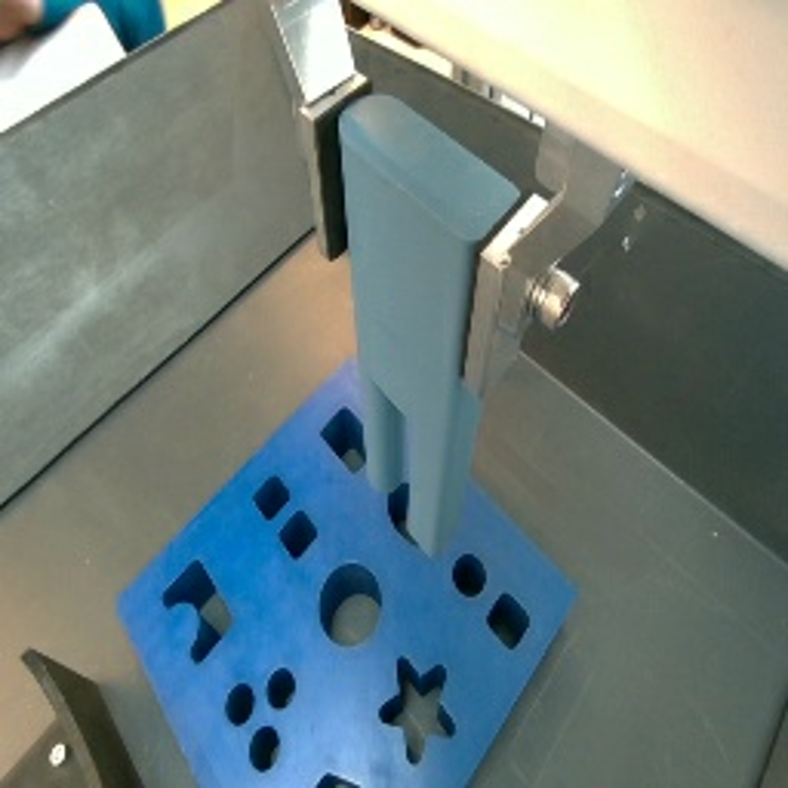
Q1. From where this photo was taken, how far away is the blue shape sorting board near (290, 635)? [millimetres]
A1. 318 millimetres

